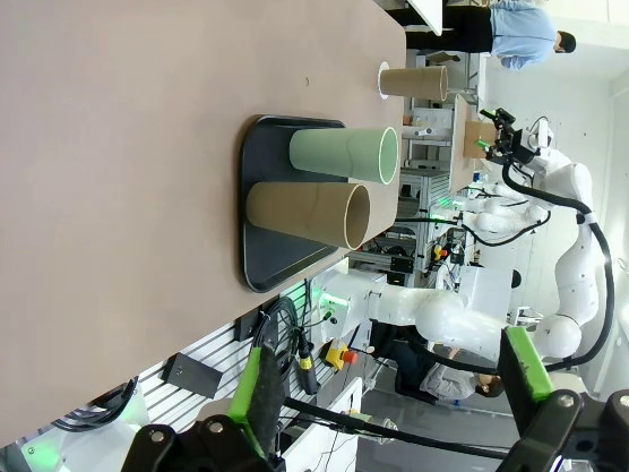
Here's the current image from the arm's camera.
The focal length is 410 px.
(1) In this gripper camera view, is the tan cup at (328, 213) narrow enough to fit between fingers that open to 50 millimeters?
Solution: no
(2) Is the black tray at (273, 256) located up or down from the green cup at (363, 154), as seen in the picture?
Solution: down
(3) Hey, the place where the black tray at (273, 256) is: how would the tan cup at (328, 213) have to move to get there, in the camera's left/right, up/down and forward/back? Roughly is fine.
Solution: 100 millimeters left, then 64 millimeters down, then 142 millimeters forward
